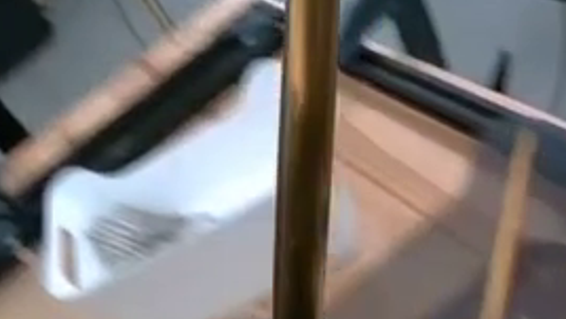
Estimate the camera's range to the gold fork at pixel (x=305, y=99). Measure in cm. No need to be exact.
9 cm
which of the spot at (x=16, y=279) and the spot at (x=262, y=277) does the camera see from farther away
The spot at (x=16, y=279)
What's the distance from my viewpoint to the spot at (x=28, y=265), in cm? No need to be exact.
58 cm
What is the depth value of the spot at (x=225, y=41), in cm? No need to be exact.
68 cm
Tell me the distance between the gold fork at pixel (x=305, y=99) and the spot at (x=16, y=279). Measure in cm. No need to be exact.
55 cm
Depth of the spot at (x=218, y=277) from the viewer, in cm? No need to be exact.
41 cm
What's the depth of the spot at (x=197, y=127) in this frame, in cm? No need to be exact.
62 cm
